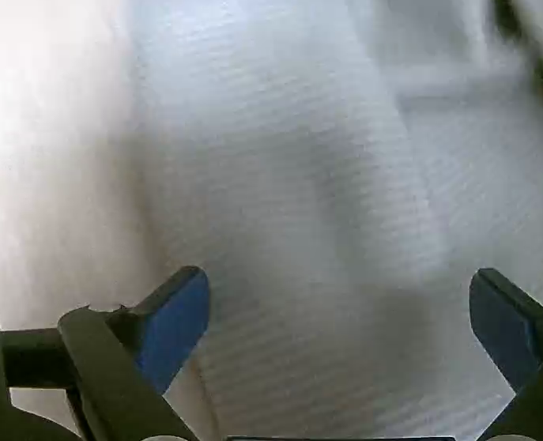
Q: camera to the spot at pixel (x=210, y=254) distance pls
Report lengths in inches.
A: Roughly 7.3 in from the viewpoint.
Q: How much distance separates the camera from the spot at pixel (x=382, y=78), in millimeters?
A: Close to 219 mm.
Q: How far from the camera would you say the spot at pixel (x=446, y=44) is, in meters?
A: Looks like 0.235 m.
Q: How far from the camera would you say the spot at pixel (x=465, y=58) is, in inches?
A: 9.3 in.
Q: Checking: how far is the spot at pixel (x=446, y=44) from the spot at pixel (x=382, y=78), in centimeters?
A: The distance is about 4.1 cm.
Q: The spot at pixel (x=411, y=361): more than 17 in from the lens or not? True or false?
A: False.
